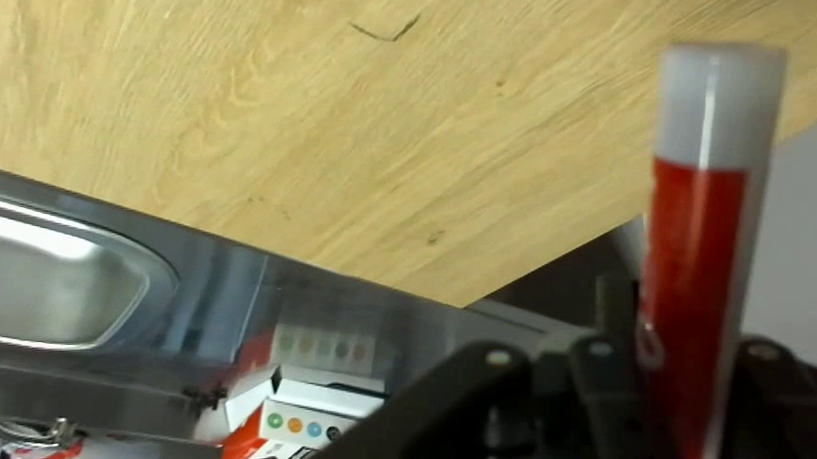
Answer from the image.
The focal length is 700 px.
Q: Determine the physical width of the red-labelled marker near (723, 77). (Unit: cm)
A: I'd estimate 1.7 centimetres.
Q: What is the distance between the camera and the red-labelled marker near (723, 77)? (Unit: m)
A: Approximately 0.105 metres.
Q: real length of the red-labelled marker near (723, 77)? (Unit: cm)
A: close to 5.7 centimetres
